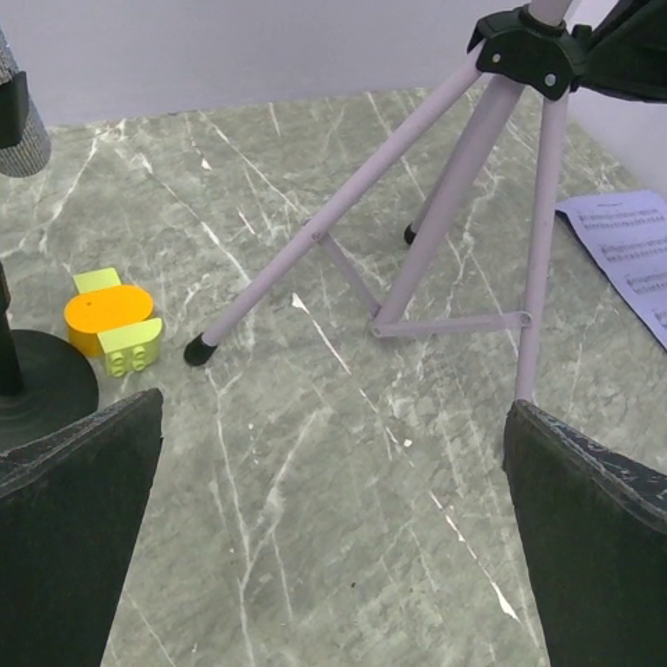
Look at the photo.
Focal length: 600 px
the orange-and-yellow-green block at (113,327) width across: 74 mm
